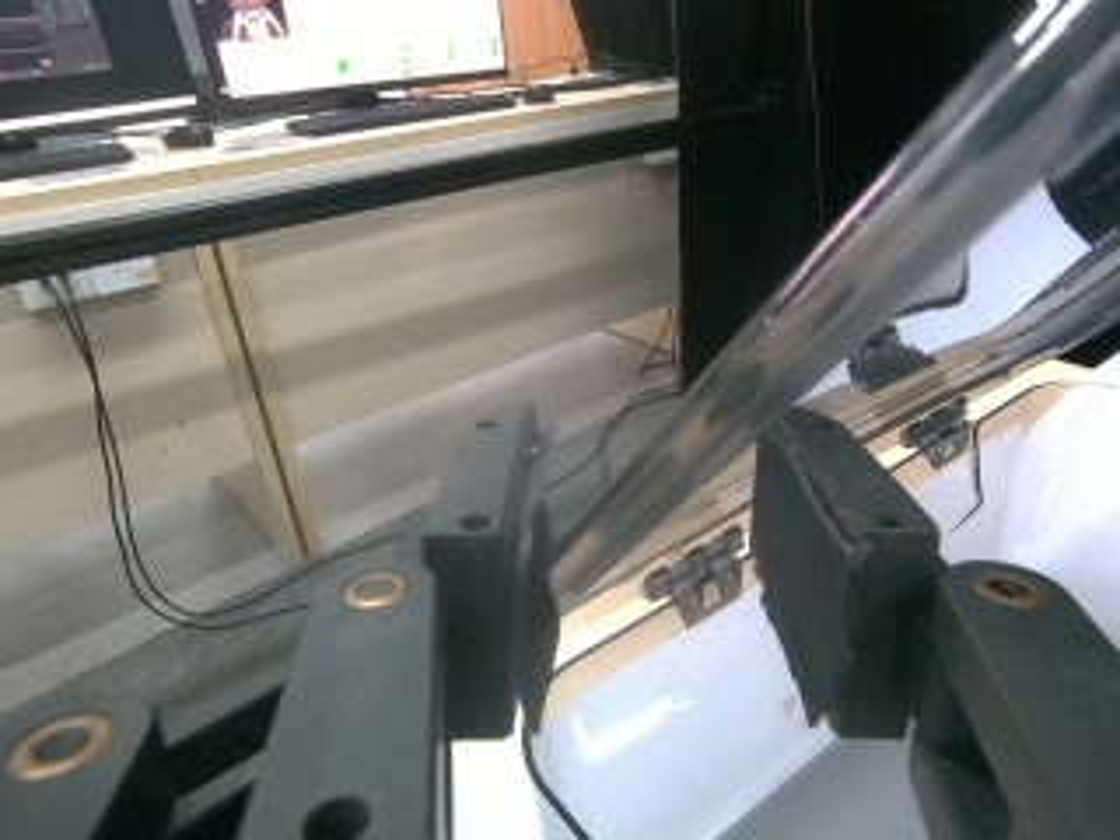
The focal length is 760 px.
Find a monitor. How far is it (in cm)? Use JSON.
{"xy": [292, 50], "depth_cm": 140.5}
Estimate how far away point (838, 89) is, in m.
1.229
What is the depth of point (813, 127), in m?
1.224
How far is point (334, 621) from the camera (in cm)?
6.7
